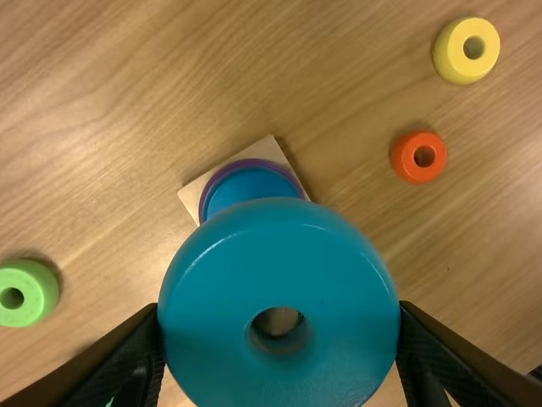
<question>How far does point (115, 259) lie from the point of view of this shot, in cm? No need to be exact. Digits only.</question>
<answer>27</answer>
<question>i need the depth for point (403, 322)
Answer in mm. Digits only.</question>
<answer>72</answer>
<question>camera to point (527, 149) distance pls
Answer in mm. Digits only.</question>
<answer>288</answer>
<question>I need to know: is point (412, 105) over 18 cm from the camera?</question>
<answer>Yes.</answer>
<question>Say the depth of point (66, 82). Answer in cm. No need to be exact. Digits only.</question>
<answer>25</answer>
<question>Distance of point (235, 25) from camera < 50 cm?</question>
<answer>Yes.</answer>
